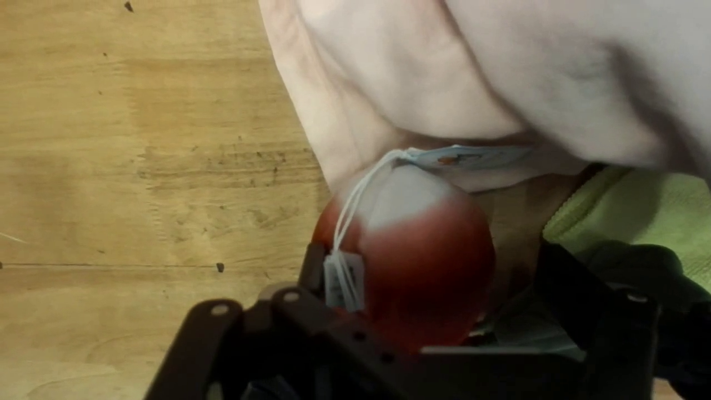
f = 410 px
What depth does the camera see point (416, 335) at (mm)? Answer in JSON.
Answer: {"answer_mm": 158}
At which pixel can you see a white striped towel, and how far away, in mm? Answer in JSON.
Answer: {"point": null, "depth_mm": null}
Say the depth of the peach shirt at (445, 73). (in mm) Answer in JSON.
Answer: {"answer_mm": 139}
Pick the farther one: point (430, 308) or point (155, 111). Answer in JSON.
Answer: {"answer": "point (155, 111)"}
